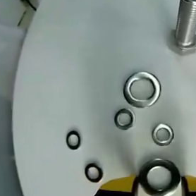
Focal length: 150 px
[INFO] the spot at x=163, y=161 depth (from camera): 109 mm.
[INFO] sensor-to-large upright bolt seen at x=188, y=21 distance: 94 mm.
[INFO] farther from viewpoint the spot at x=64, y=182 vs the spot at x=142, y=13: The spot at x=142, y=13.
[INFO] point-to-point distance the spot at x=142, y=13–the large upright bolt seen at x=188, y=21: 88 mm.
[INFO] camera depth of the spot at x=39, y=184: 151 mm.
[INFO] closer to viewer the spot at x=82, y=126 vs the spot at x=184, y=156: The spot at x=184, y=156.
[INFO] the spot at x=138, y=49 depth: 151 mm.
